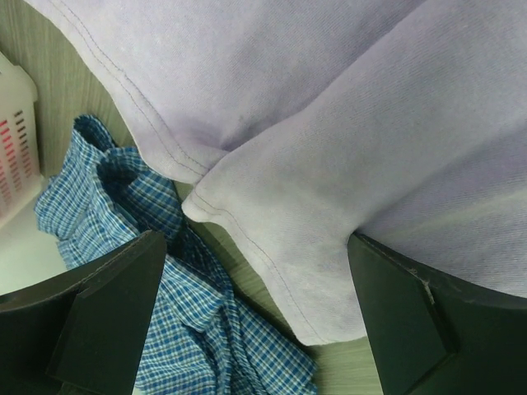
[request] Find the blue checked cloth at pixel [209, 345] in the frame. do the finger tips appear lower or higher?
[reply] Higher.
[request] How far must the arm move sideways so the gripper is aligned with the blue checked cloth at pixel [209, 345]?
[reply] 3.6 centimeters to the left.
